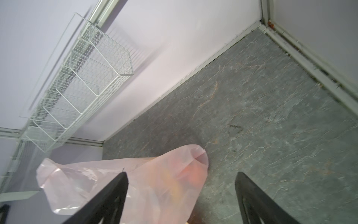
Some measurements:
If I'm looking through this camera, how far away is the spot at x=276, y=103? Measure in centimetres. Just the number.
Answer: 36.3
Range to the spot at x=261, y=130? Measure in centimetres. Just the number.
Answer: 36.5
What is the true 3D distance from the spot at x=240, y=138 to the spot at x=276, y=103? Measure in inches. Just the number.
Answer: 5.4
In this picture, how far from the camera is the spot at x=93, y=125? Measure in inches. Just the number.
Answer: 29.3
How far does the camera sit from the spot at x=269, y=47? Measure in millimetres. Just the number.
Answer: 419
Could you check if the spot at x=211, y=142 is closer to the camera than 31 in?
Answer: Yes.
